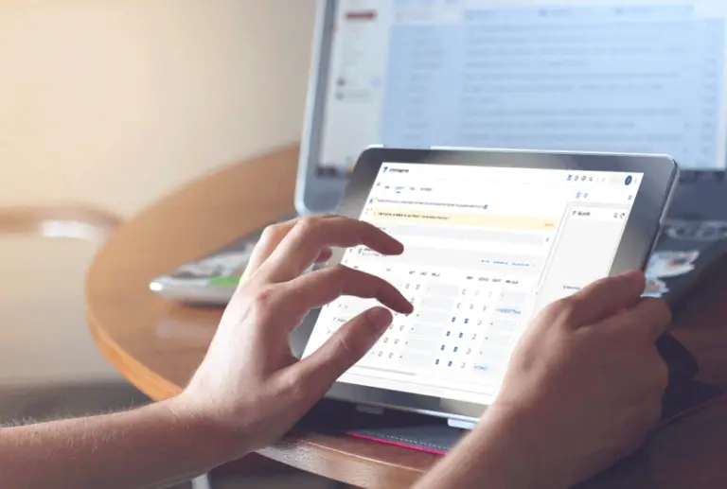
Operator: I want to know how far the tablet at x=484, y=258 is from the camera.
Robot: 85.6 cm.
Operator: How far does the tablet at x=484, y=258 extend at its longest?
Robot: 27.0 cm.
